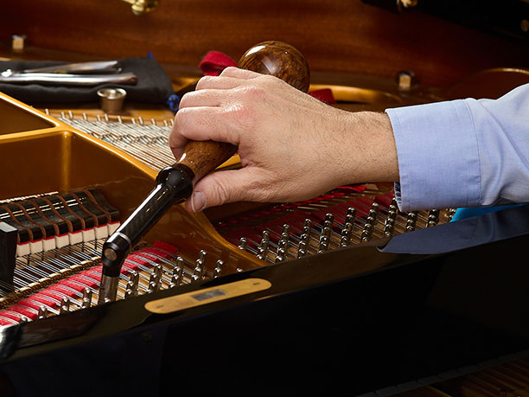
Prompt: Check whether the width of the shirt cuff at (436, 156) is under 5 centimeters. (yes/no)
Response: No

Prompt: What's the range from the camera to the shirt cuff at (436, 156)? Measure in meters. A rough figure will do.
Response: ~1.18 meters

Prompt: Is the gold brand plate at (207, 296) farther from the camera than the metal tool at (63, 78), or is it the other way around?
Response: The metal tool

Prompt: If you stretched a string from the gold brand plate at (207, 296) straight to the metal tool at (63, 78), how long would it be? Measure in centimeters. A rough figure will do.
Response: ~87 centimeters

